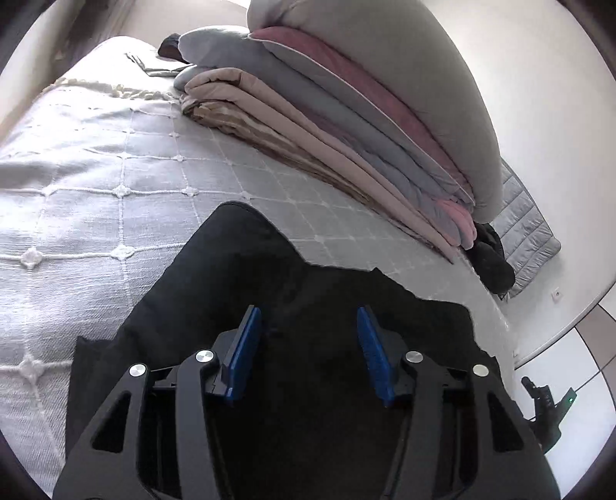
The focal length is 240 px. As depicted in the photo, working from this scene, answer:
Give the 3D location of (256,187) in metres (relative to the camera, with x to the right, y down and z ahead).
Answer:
(-0.064, -0.080, 0.287)

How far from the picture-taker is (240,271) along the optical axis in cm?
15.6

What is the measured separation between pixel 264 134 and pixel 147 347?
354 mm

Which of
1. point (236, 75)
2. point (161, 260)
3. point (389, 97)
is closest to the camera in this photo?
point (161, 260)

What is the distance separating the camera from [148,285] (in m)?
0.128

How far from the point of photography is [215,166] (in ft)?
0.876

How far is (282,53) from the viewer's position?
0.301 metres

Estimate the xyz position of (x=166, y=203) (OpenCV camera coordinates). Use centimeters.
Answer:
(-12.6, -4.3, 18.4)

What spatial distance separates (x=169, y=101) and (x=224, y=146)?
0.585ft

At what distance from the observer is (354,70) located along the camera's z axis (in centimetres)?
33.3

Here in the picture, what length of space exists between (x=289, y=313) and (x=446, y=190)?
0.565 metres

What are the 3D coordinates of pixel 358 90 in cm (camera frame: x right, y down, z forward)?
(9.4, -29.4, 35.5)

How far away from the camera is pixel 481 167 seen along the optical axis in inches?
18.37

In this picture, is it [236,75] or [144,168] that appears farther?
[236,75]

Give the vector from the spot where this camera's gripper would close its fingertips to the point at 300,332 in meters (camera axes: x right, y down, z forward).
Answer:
(-0.004, 0.022, 0.029)

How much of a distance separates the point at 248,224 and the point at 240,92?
0.905ft

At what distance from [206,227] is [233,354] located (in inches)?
4.28

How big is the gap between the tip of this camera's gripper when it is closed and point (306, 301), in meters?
0.049

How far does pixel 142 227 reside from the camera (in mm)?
152

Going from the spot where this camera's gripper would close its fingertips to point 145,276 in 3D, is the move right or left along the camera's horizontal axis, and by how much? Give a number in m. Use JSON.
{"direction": "left", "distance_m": 0.107}

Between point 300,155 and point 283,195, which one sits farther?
point 300,155

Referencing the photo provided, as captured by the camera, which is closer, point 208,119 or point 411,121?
point 208,119

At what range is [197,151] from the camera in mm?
268

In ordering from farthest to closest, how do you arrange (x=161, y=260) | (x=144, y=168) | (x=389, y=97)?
(x=389, y=97), (x=144, y=168), (x=161, y=260)

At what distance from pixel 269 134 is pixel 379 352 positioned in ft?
1.213

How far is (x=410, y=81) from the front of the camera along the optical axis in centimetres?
32.7

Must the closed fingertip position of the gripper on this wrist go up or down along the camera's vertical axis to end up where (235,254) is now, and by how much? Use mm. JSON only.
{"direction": "up", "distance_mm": 33}
